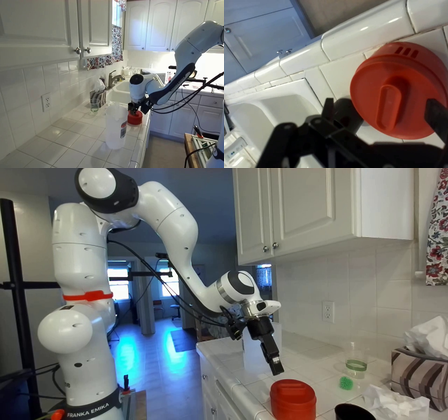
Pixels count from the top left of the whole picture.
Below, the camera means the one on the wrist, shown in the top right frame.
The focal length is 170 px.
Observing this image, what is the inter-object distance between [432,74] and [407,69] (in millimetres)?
27

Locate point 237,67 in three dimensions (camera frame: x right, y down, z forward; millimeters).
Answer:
(-571, -98, 1040)

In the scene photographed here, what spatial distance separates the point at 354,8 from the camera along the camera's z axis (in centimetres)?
127.3

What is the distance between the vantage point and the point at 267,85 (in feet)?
1.717

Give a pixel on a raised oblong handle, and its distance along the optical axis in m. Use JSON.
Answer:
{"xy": [389, 107], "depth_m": 0.204}

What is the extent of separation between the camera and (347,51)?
287 mm

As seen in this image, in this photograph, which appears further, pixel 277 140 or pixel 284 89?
pixel 284 89

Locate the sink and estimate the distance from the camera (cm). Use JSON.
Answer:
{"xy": [289, 109], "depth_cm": 77.6}

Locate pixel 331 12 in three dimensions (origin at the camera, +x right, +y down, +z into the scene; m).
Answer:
(-0.036, -0.581, 1.399)

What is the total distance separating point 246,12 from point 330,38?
3.494ft

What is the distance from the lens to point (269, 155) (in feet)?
0.286

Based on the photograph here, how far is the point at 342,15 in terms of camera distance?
1355 mm

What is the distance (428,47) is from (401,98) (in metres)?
0.077

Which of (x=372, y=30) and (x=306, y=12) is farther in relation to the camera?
(x=306, y=12)

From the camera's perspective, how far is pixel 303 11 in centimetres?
152.5

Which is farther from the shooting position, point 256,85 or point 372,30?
point 256,85

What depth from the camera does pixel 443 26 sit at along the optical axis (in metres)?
0.186

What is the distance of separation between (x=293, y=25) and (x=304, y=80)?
1144 millimetres

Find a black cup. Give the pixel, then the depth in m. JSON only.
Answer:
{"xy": [347, 114], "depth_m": 0.319}

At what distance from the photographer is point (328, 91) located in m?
0.375
